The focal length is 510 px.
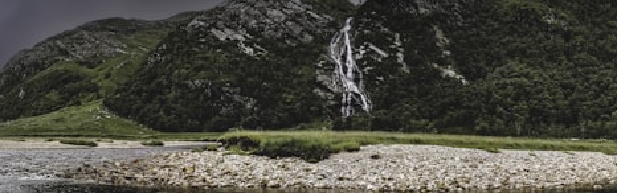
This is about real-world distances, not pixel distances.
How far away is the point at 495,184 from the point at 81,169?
2836cm

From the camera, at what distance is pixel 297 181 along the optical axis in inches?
1153

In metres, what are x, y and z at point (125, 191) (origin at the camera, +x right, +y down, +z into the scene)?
(-10.66, 5.46, 27.84)

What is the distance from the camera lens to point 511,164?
35583 mm

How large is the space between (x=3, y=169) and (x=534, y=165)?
40.8 metres

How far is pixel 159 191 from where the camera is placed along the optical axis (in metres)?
27.8

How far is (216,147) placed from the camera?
168 feet

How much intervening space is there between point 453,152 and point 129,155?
38963mm

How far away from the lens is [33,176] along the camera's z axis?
116 feet

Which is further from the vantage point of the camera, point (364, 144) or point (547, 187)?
point (364, 144)

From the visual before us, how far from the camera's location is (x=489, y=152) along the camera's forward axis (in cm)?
4229

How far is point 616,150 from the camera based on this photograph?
2205 inches

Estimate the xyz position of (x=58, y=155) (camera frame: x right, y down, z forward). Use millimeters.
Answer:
(-32409, 7570, 61395)

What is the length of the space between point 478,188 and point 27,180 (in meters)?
28.8

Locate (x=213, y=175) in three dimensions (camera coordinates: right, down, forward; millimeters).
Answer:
(-6139, 5015, 31513)

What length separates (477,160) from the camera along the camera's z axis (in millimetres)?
36295

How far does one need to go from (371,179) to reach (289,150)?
9039 millimetres

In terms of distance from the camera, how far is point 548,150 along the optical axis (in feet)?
164

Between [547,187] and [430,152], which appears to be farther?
[430,152]

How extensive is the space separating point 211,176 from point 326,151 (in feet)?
29.6
